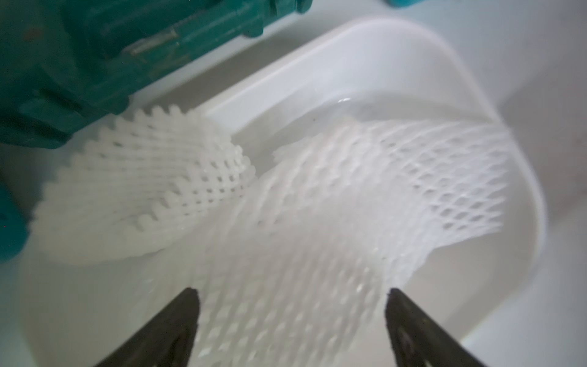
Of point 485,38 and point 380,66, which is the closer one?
point 380,66

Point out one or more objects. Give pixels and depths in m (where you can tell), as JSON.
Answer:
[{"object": "white tub", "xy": [531, 194], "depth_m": 0.110}, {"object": "foam net", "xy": [285, 248]}, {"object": "green case", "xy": [95, 51], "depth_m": 0.128}]

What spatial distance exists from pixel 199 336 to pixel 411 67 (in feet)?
0.56

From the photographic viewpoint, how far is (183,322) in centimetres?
8.2

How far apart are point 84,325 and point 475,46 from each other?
1.276ft

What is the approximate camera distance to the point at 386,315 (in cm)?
9.5

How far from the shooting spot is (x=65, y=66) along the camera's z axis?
112 mm

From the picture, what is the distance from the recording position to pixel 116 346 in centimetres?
14.4

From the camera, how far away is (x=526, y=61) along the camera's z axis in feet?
0.65

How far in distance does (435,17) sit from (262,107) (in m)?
0.20

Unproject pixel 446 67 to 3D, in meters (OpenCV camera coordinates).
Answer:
(0.085, -0.059, 0.113)

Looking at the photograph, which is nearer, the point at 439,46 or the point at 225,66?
the point at 439,46

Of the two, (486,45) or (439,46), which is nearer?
(439,46)

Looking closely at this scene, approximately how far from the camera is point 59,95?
120 mm

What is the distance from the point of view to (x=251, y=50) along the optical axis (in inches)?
6.68

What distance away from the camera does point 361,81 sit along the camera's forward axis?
5.68 inches

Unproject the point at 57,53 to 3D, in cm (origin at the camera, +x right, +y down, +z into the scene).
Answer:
(-12.6, -6.4, 10.9)
